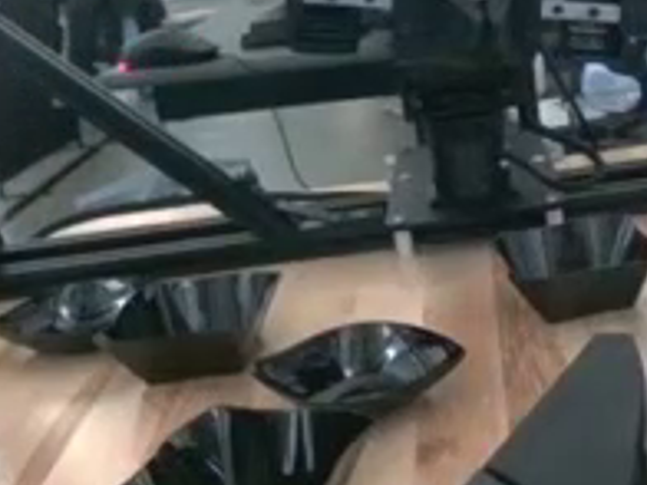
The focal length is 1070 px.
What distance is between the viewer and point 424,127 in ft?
2.476

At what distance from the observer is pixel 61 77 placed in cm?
78.4

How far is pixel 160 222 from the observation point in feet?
2.659

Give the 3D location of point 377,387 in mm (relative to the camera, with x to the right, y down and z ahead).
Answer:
(28, 69, 519)

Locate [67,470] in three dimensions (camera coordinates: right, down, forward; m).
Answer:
(-0.111, 0.102, 0.520)

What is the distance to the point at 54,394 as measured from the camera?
59.8cm

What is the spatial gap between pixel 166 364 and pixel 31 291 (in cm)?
23.1

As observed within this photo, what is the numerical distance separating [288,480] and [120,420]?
0.112 meters

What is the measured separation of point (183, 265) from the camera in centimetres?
77.7

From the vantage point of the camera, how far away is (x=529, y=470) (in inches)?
2.95

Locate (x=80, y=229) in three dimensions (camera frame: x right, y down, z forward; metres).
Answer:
(-0.171, -0.011, 0.835)

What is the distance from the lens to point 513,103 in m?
0.738

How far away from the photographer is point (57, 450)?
0.542 m

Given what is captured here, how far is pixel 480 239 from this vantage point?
0.706 m
